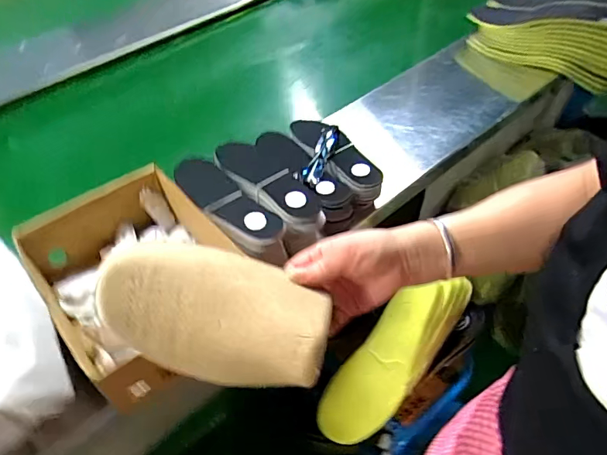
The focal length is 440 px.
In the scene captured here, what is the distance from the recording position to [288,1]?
4.446ft

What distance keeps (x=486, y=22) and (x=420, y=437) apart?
0.879 m

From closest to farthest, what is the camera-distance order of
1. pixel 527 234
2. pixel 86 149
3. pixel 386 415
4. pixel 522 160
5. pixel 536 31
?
pixel 527 234, pixel 386 415, pixel 536 31, pixel 86 149, pixel 522 160

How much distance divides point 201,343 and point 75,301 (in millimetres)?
342

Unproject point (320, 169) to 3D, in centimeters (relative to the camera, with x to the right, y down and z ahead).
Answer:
(2.6, -8.8, 70.3)

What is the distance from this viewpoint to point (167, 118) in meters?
1.128

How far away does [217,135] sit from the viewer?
1.202 m

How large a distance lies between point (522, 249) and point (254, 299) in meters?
0.239

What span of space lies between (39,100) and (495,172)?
50.32 inches

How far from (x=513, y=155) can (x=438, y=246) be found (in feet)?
4.440

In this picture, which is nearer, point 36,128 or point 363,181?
point 363,181

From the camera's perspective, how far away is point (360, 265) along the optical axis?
36.9 cm

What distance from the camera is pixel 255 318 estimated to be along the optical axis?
32.0 centimetres

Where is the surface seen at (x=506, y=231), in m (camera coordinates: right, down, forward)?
(0.174, 0.005, 0.396)

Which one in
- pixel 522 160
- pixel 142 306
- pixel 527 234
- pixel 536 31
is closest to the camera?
pixel 142 306

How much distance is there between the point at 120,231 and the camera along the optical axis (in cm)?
66.0

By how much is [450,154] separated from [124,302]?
0.655m

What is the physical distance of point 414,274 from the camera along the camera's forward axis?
0.388 metres

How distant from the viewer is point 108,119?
107.3 cm

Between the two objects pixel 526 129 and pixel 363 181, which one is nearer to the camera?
pixel 363 181

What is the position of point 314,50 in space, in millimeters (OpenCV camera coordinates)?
(25, -442, 1159)

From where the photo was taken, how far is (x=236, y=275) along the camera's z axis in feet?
1.125

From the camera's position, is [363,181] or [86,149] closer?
[363,181]
